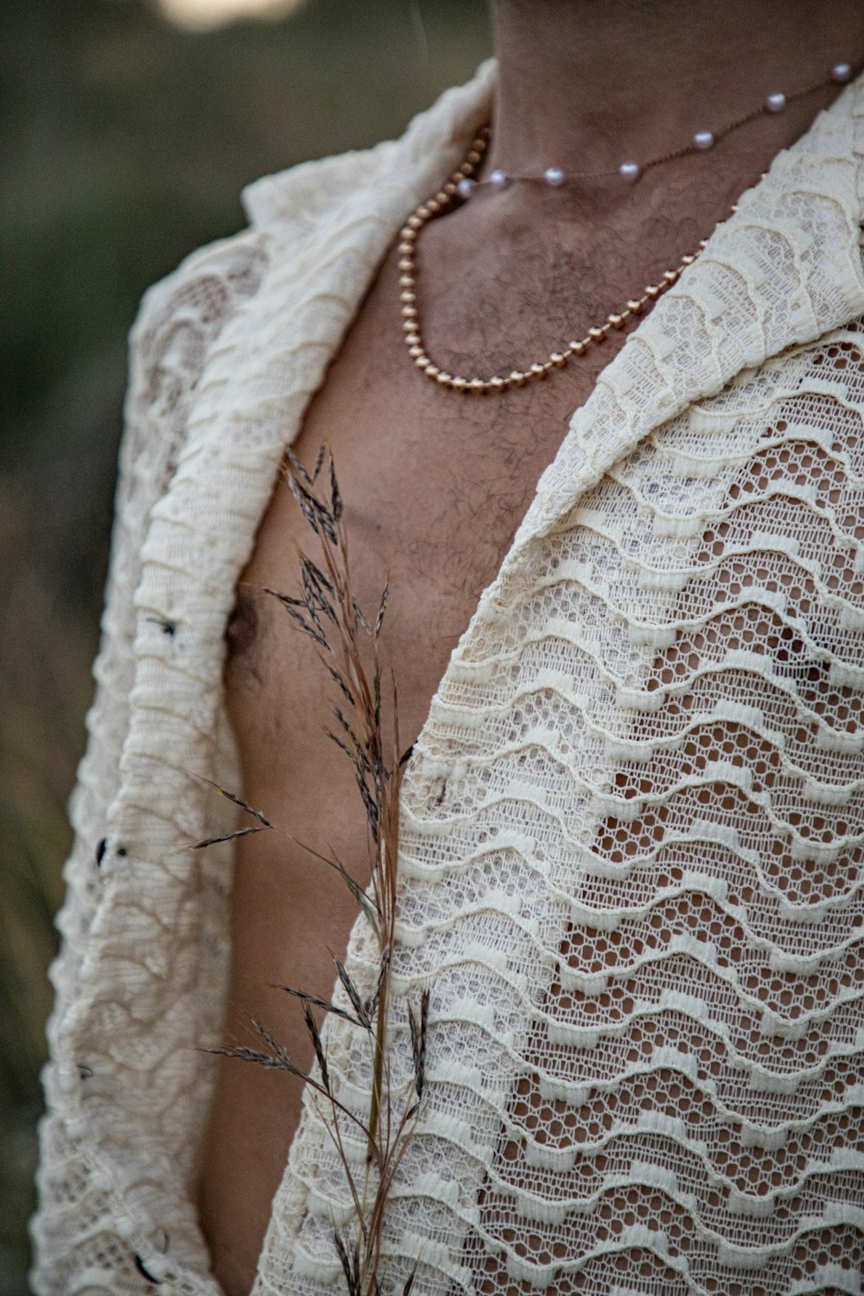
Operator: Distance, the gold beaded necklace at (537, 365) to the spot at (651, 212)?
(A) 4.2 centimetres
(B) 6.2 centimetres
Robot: (B)
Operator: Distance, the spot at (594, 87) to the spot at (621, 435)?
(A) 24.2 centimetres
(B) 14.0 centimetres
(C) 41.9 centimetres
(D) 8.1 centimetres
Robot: (B)
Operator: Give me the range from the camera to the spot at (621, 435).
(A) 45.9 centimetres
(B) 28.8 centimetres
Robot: (A)
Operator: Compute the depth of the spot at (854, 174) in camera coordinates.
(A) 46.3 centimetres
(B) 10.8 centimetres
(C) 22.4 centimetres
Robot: (A)
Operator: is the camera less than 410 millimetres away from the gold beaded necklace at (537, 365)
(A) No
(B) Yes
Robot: (A)
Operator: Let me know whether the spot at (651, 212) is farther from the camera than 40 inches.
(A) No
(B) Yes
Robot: (A)
